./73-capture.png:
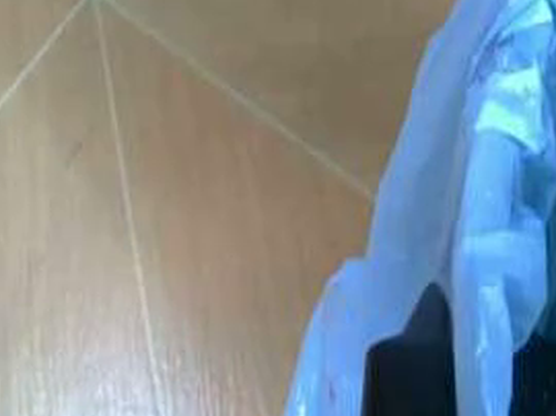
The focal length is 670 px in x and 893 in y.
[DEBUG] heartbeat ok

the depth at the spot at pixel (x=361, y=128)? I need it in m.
0.398
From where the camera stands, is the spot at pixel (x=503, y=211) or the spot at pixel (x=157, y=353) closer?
spot at pixel (x=503, y=211)
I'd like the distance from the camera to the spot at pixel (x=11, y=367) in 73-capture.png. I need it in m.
0.333
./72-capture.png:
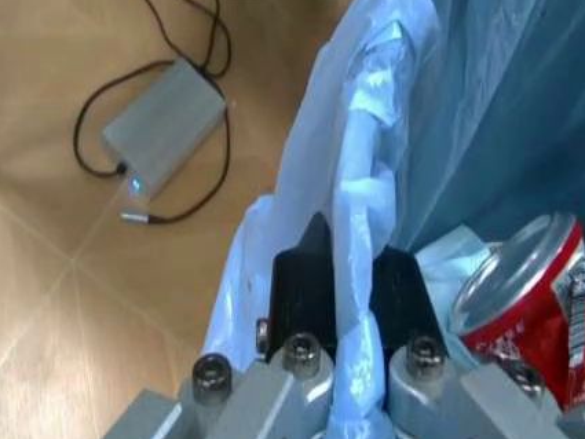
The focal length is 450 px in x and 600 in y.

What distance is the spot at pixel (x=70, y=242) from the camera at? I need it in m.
0.839
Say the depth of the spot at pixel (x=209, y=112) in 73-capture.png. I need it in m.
0.393
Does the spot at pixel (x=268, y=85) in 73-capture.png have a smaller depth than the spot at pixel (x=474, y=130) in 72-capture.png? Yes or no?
No.
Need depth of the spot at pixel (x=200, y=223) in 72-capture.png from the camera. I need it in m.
0.949
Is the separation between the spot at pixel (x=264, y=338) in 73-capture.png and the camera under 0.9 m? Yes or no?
Yes.
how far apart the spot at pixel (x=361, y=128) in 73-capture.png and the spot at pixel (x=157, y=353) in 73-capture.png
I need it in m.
0.151
